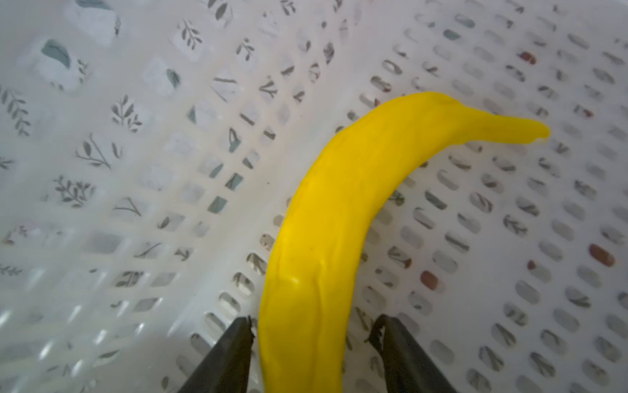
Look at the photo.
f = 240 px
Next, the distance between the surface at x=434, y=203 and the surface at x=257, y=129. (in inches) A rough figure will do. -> About 3 in
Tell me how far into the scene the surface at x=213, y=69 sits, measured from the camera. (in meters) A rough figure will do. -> About 0.07 m
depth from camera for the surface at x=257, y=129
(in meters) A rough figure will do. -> About 0.10 m
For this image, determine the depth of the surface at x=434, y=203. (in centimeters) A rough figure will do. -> About 11 cm
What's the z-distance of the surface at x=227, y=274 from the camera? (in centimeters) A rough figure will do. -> About 11 cm
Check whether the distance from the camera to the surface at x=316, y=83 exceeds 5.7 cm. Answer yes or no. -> Yes
